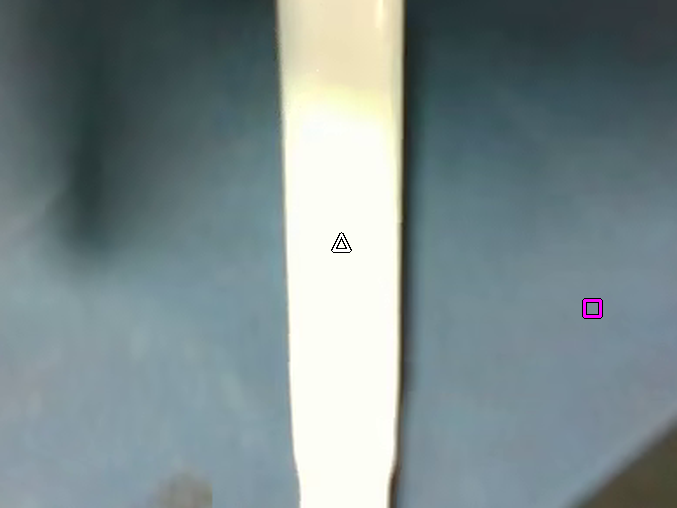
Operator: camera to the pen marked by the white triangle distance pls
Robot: approximately 14.7 centimeters
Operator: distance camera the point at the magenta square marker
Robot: approximately 16.6 centimeters
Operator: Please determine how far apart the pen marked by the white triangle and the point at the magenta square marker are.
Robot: approximately 4.5 centimeters
